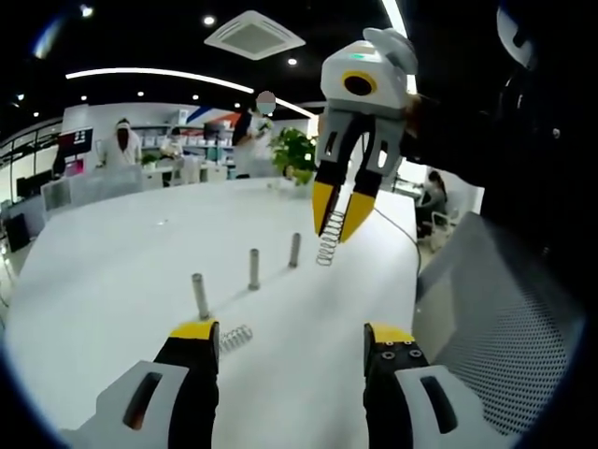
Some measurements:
depth reading for the end pin at (296, 249): 32 centimeters
depth reading for pixel (283, 331): 20 centimeters
depth reading for pixel (352, 370): 15 centimeters
